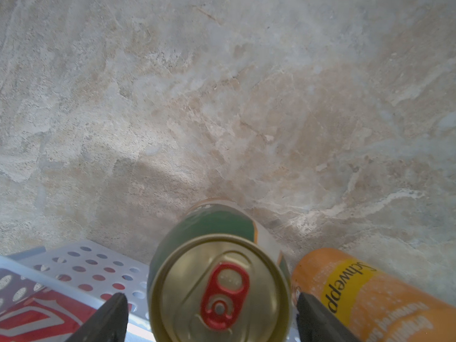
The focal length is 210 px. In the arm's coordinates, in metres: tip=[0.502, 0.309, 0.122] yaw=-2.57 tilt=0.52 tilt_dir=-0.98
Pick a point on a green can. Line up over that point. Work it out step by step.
Green can: at (219, 301)
Going straight down, the gripper lands at: (212, 303)
Offset right in the image ≈ 0.003 m
Offset up in the image ≈ 0.009 m
Image right, in the arm's axes = (cos(yaw), sin(yaw)) = (cos(-2.57), sin(-2.57)) = (-0.841, -0.541)
Image up, in the arm's axes = (-sin(yaw), cos(yaw)) = (0.541, -0.841)
Move = offset right × image right + offset up × image up = 0.003 × (-0.841, -0.541) + 0.009 × (0.541, -0.841) = (0.002, -0.009) m
Target = tip + move = (0.502, 0.309) + (0.002, -0.009) = (0.504, 0.300) m
Distance to move = √(0.002² + (-0.009)²) = 0.009 m
Already lined up (within 0.02 m)? 0.009 < 0.02, so yes
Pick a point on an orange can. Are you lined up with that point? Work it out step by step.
Orange can: at (407, 325)
Going straight down, the gripper lands at: (212, 303)
Offset right in the image ≈ 0.086 m
Offset up in the image ≈ -0.007 m
Image right, in the arm's axes = (cos(yaw), sin(yaw)) = (cos(-2.57), sin(-2.57)) = (-0.841, -0.541)
Image up, in the arm's axes = (-sin(yaw), cos(yaw)) = (0.541, -0.841)
Move = offset right × image right + offset up × image up = 0.086 × (-0.841, -0.541) + (-0.007) × (0.541, -0.841) = (-0.076, -0.041) m
Target = tip + move = (0.502, 0.309) + (-0.076, -0.041) = (0.426, 0.268) m
Distance to move = √((-0.076)² + (-0.041)²) = 0.086 m
Lined up (within 0.02 m)? 0.086 ≥ 0.02, so no
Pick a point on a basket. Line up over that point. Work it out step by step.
Basket: at (94, 272)
Going straight down, the gripper lands at: (212, 303)
Offset right in the image ≈ -0.081 m
Offset up in the image ≈ -0.002 m
Image right, in the arm's axes = (cos(yaw), sin(yaw)) = (cos(-2.57), sin(-2.57)) = (-0.841, -0.541)
Image up, in the arm's axes = (-sin(yaw), cos(yaw)) = (0.541, -0.841)
Move = offset right × image right + offset up × image up = -0.081 × (-0.841, -0.541) + (-0.002) × (0.541, -0.841) = (0.067, 0.046) m
Target = tip + move = (0.502, 0.309) + (0.067, 0.046) = (0.569, 0.355) m
Distance to move = √(0.067² + 0.046²) = 0.081 m
Already lined up (within 0.02 m)? 0.081 ≥ 0.02, so no
